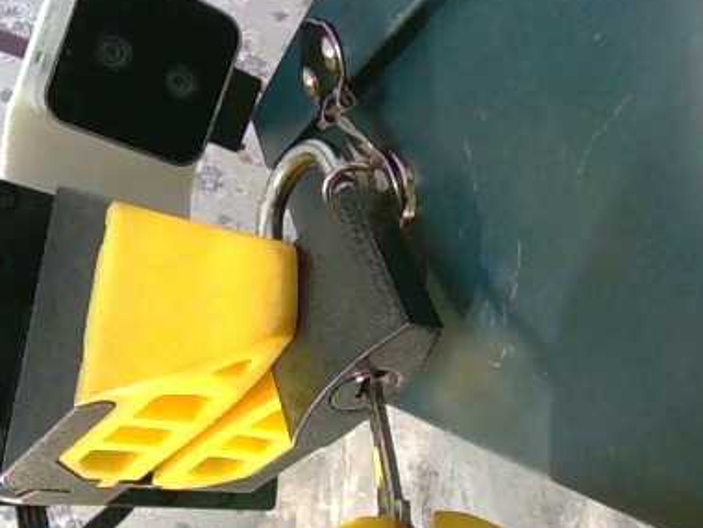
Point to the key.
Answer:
(391, 460)

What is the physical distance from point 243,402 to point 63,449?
1.23 inches

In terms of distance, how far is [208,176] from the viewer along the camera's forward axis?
70.2 cm

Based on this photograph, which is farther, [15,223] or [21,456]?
[15,223]

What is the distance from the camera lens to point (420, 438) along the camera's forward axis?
386 mm

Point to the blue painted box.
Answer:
(696, 154)

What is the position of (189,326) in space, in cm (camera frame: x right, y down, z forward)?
(-2.5, 1.0, 11.5)

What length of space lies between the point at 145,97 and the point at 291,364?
0.100m

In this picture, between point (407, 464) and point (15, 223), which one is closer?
point (15, 223)

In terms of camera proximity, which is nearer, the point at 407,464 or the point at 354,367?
the point at 354,367

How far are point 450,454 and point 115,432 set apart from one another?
0.245 m

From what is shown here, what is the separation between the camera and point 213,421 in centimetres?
13.2

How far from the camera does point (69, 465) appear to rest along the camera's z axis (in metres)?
0.133

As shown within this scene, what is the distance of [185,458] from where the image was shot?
5.53 inches

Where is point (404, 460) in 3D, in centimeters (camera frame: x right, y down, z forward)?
(3.0, 10.9, 39.8)

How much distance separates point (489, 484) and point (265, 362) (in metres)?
0.210

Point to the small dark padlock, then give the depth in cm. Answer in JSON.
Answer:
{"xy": [357, 293], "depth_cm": 10.6}

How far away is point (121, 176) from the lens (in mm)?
188

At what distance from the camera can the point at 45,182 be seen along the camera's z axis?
17.9 cm

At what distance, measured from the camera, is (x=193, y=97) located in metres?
0.193
